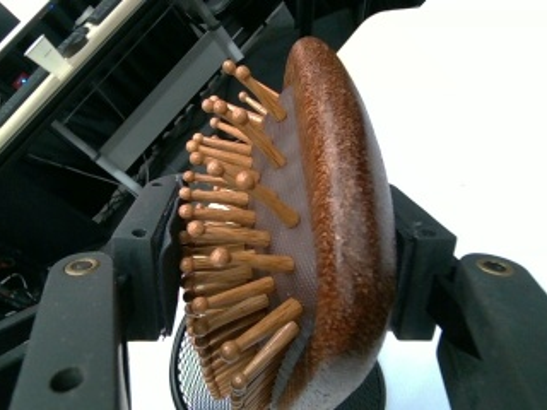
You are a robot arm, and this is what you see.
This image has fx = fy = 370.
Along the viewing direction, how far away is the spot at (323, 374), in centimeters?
7.0 cm.
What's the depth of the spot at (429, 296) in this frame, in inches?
3.5 in.
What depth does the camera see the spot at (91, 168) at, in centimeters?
164.1 cm.
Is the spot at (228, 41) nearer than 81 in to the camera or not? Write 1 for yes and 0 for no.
1
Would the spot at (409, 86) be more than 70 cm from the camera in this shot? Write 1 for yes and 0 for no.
0
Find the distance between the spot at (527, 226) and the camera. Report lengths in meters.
0.242 m.
